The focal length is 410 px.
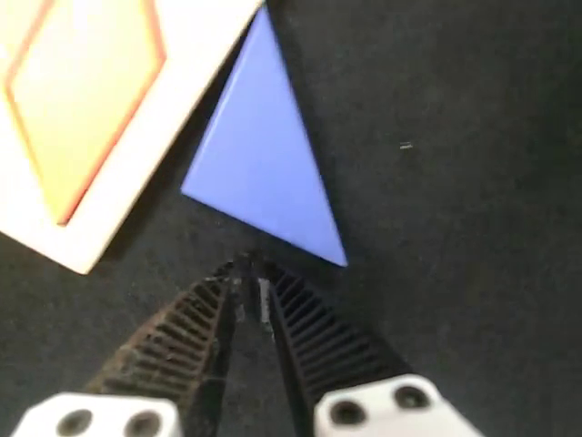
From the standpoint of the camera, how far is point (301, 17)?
0.100 m

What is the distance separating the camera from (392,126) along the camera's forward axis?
0.111 meters

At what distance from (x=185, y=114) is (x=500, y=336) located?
0.122 metres

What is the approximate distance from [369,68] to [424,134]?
2.3 cm

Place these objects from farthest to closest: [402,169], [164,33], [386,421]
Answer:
[402,169] > [164,33] > [386,421]

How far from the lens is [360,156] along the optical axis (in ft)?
0.373

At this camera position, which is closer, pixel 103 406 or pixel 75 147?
pixel 103 406

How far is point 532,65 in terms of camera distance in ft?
0.346

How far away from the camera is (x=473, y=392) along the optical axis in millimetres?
148

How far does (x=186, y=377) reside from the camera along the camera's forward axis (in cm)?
8.4

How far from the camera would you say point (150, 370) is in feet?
0.280

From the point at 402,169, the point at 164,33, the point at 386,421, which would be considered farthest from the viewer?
the point at 402,169

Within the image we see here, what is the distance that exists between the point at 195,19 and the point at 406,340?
11.4 cm

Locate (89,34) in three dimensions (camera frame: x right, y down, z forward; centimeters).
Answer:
(-4.4, -4.0, 9.2)

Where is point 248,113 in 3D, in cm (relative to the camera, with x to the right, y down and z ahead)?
(-1.0, -2.5, 10.6)

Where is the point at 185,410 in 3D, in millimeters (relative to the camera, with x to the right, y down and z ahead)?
(-19, 37, 77)

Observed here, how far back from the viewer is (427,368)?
5.61 inches

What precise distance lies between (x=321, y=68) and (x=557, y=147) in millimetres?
69

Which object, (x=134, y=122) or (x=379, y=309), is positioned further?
(x=379, y=309)

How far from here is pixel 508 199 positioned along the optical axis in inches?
4.71

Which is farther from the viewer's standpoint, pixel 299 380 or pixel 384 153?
pixel 384 153

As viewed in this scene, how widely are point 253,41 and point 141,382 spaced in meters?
0.079
